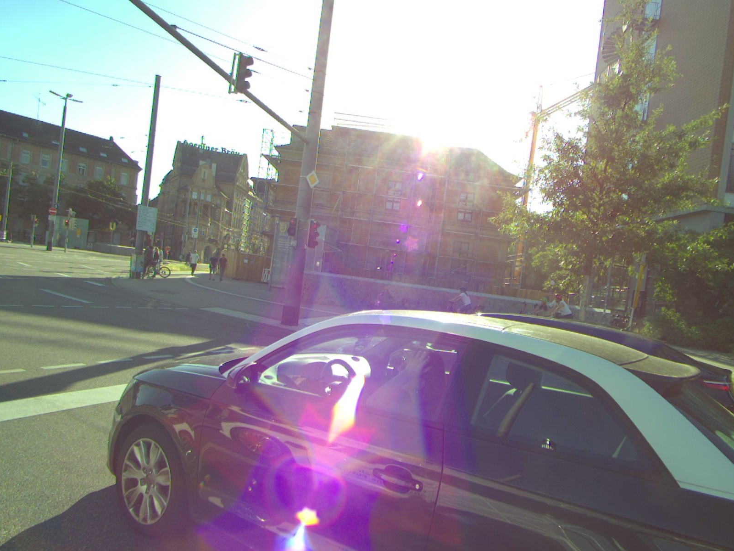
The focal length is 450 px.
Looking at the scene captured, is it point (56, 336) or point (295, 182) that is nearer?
point (56, 336)

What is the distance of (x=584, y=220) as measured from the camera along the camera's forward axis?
9.54 meters

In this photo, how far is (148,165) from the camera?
2446cm

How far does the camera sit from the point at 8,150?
74549 mm

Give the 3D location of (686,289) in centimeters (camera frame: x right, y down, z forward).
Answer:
(1793, 74, 2477)

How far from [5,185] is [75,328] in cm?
7504

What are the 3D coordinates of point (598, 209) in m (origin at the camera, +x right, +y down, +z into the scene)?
(4.91, -1.35, 9.45)

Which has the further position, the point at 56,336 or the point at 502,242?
the point at 502,242

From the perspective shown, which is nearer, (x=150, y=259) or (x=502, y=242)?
(x=150, y=259)

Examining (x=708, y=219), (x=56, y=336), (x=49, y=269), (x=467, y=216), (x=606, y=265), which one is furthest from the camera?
(x=467, y=216)

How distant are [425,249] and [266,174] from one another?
1503 cm

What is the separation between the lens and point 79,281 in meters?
19.6

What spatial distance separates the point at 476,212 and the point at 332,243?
13.6m

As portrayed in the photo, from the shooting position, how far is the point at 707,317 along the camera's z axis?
23.9m

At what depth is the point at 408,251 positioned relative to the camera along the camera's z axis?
36.3 meters

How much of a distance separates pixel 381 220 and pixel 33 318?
28.7m

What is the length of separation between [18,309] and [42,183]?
3297 inches

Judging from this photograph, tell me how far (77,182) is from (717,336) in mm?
92089

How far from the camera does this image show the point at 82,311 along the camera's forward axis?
1142 centimetres

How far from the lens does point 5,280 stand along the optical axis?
52.1 feet

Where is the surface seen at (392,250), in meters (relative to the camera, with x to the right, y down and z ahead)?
(2.08, -1.93, 36.85)

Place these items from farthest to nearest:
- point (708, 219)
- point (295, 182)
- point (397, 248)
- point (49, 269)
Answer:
1. point (295, 182)
2. point (397, 248)
3. point (708, 219)
4. point (49, 269)

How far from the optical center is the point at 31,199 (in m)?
74.3
